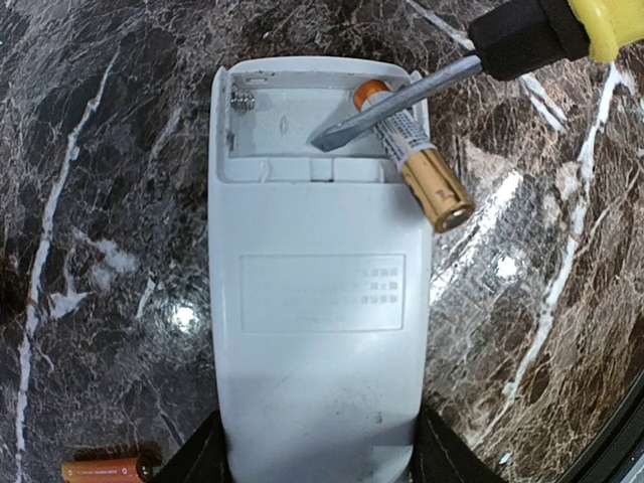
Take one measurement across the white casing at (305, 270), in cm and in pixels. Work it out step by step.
Physical size ≈ 5.1 cm
Edges: (210, 270), (429, 270)
Size in pixels = 429 - 210 = 219 px
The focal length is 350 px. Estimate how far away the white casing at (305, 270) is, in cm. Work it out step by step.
Depth = focal length · physical size / size in pixels = 350 · 5.1 / 219 = 8.2 cm
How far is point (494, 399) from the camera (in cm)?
9.8
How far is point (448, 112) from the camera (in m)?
0.09
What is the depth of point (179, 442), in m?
0.10
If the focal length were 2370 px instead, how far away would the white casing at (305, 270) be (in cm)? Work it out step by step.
Depth = focal length · physical size / size in pixels = 2370 · 5.1 / 219 = 55.2 cm
